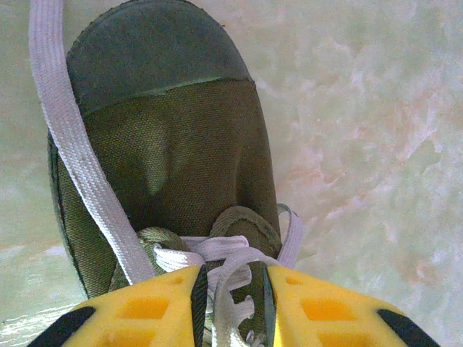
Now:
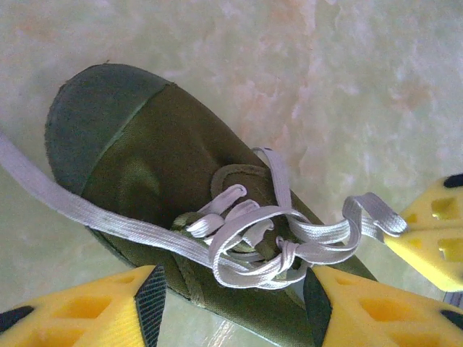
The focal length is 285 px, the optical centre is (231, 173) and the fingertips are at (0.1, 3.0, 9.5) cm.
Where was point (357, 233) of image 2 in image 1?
out of view
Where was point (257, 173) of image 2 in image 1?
[268, 235]
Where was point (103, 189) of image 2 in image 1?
[103, 126]
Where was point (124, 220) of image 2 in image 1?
[99, 176]
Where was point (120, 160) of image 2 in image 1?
[142, 117]
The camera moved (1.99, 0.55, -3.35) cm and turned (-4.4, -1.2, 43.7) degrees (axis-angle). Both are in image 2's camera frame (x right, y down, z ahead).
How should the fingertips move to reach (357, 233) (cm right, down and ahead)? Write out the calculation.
Same point in image 1: out of view, so can't triangulate
Depth: about 14.2 cm
Right of the camera = (x - centre x) * depth / focal length = (357 - 231) * 14.2 / 285 = 6.3 cm
Down from the camera = (y - centre y) * depth / focal length = (233 - 173) * 14.2 / 285 = 3.0 cm
Offset = (right, down, depth) - fingertips = (6.3, 3.0, 14.2) - (0.1, 3.0, 9.5) = (6.2, 0.0, 4.7) cm
Between the fingers? no
